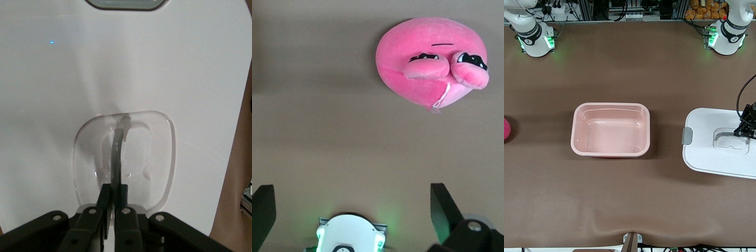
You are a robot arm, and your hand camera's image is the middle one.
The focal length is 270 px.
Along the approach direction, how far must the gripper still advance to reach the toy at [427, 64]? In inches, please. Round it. about 7 in
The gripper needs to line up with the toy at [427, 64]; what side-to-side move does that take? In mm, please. 86 mm right
